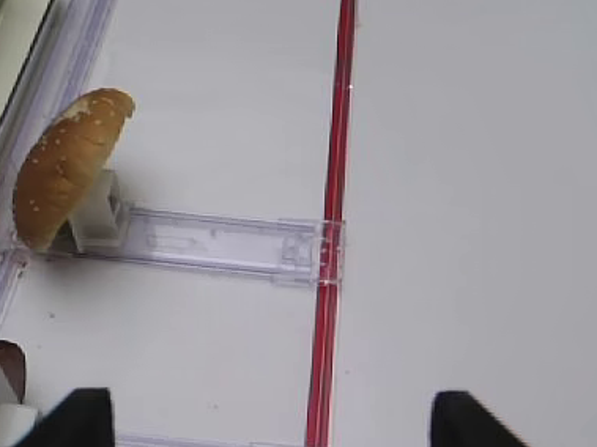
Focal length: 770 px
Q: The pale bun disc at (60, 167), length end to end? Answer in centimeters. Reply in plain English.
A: Probably 8.1 centimetres.
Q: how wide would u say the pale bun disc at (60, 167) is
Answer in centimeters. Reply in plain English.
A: About 3.2 centimetres across.
